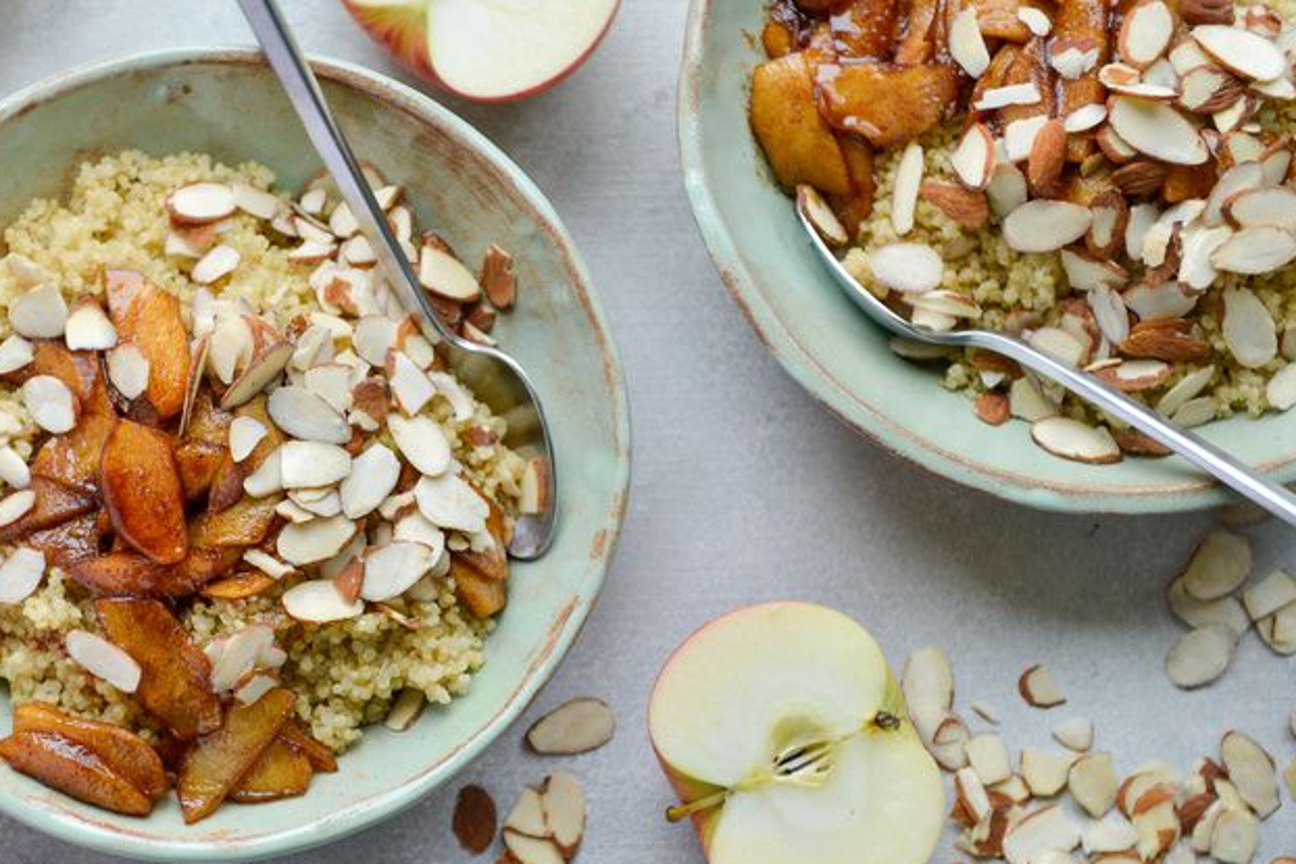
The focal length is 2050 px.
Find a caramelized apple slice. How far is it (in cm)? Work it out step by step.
Pixel: (148, 573)
Endpoints: (67, 577), (236, 563)
Size in the image = sqrt((236 - 67)**2 + (577 - 563)**2) = 170 px
Actual size ~ 3.7 cm
Distance = focal length * actual size / size in the image = 2050 * 3.7 / 170 = 44.6 cm
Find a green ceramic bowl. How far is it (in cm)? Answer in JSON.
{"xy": [269, 138], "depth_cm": 47.9}
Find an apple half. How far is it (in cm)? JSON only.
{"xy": [794, 765], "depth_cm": 46.6}
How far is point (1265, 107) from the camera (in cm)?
45.5
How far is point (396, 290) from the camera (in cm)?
47.1
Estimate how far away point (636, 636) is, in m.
0.503
